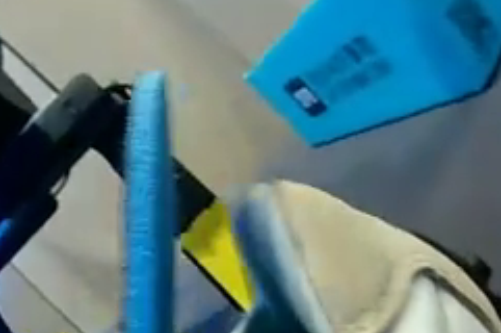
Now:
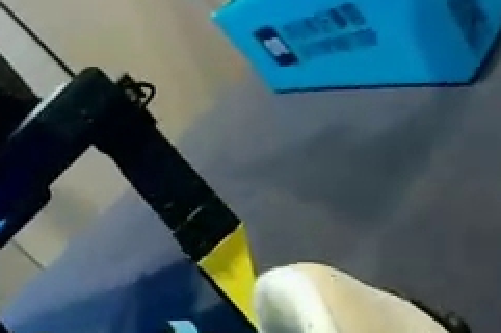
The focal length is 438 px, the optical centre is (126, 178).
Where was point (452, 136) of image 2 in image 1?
[469, 142]
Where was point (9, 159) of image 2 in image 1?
[17, 158]
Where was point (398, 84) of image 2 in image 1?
[420, 110]
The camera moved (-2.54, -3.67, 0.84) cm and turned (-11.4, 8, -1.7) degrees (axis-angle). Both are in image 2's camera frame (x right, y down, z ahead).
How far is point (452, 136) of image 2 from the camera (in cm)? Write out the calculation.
In image 1: (469, 142)
Lens distortion: too large to triangulate
Estimated depth ≈ 23.9 cm
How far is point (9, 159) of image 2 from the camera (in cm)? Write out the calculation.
In image 1: (17, 158)
Lens distortion: small
Corrected for the turn = (17, 158) rotated by (11.4, -8, 1.7) degrees = (-53, 61)
Disparity in y = 61 − 159 = -98 px
Pixels from centre = 61 − 178 = -117 px
Depth = (focal length × move down − pixels from centre × move ahead) / disparity = (438 × (-3.67) − (-117) × 0.84) / (-98) = (-1607.46 − (-98.28)) / (-98) = -1509.18 / (-98) = 15.4 cm
